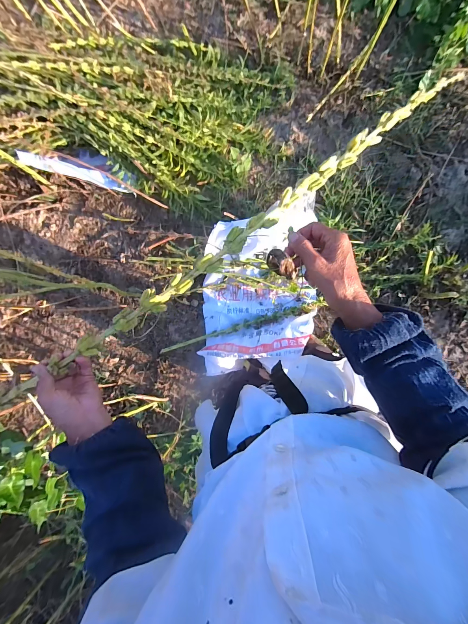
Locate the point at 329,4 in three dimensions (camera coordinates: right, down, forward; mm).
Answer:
(413, -1333, 1174)

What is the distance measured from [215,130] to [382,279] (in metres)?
0.963

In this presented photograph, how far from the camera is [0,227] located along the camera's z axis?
1.365m

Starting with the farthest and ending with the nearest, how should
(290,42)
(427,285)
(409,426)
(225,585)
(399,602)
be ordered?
(290,42)
(427,285)
(409,426)
(225,585)
(399,602)

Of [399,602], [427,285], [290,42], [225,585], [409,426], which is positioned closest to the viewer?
[399,602]

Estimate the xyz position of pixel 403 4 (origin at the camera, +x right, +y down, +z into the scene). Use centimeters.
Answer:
(71.8, -129.9, 114.2)

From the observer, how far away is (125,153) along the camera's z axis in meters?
1.146

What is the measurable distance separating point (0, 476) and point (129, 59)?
5.025ft

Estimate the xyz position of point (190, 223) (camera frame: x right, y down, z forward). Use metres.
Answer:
(-0.203, -0.417, 1.272)

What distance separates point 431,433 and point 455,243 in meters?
1.183

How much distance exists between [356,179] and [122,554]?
52.69 inches

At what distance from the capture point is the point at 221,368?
1.201 m

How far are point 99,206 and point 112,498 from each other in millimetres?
1335

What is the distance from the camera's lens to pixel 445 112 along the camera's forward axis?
1156 mm

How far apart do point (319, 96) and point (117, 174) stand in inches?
38.22

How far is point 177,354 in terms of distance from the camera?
50.36 inches

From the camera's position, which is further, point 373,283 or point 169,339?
point 169,339

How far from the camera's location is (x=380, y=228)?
3.793 feet

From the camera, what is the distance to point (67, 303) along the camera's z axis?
51.62 inches

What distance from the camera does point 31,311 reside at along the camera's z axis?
1.319m

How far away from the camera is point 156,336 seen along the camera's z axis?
1.284 metres

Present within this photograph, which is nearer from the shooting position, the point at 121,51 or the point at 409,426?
the point at 409,426
